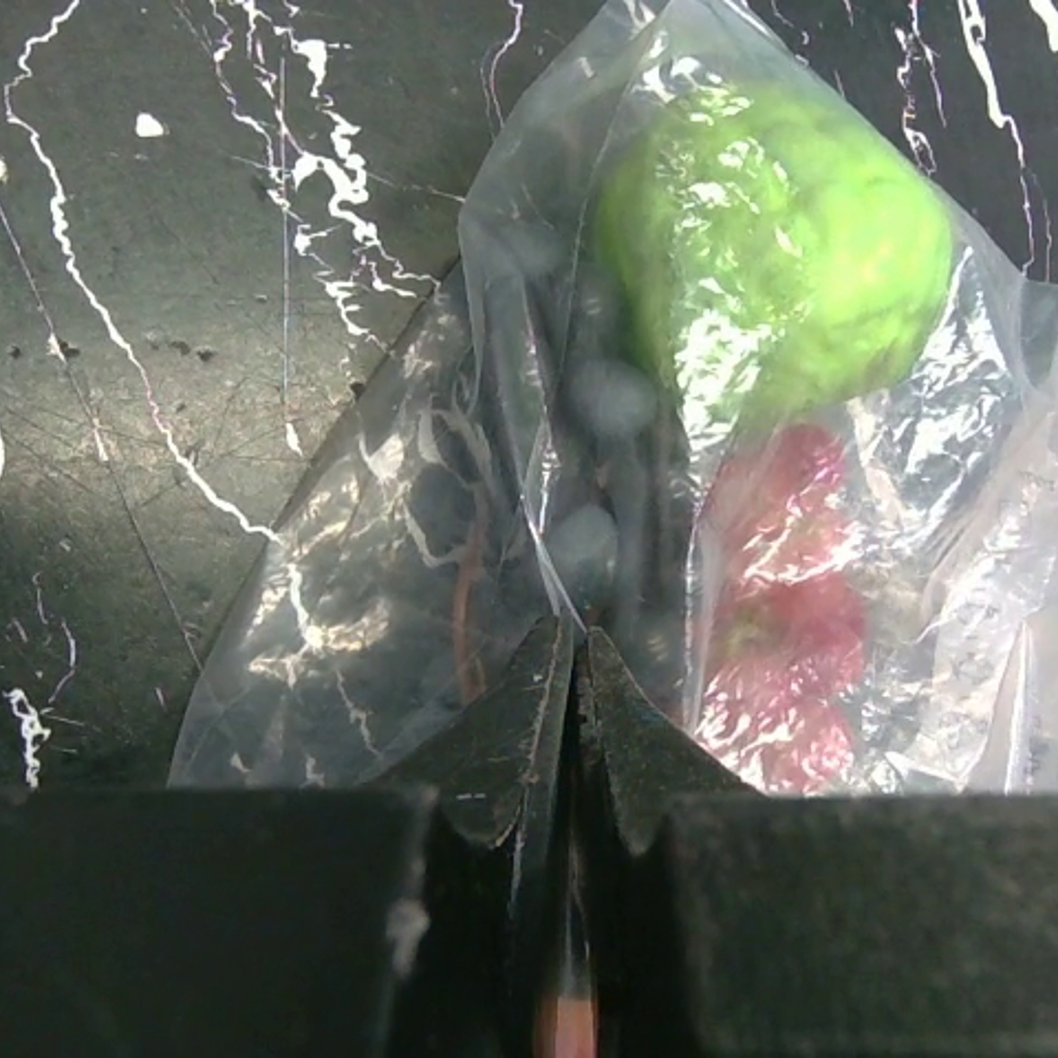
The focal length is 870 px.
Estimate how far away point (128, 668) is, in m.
0.153
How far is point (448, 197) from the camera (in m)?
0.186
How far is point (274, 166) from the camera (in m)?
0.167
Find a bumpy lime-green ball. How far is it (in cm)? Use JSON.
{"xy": [781, 252], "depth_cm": 15.3}
